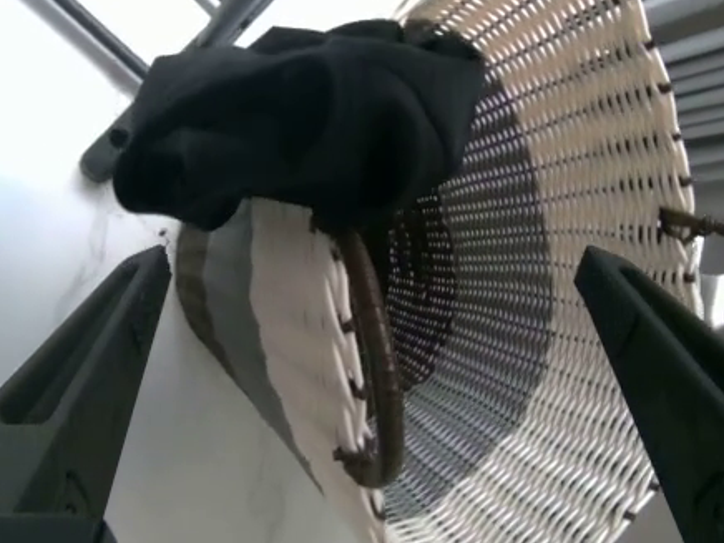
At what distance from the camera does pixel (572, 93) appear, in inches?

18.7 inches.

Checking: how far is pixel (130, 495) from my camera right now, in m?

0.665 meters.

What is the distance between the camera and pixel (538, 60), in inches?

18.9 inches.

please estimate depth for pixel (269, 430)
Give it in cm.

74.8 centimeters.

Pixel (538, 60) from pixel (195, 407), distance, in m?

0.567 meters.

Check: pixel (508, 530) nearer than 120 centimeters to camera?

Yes.

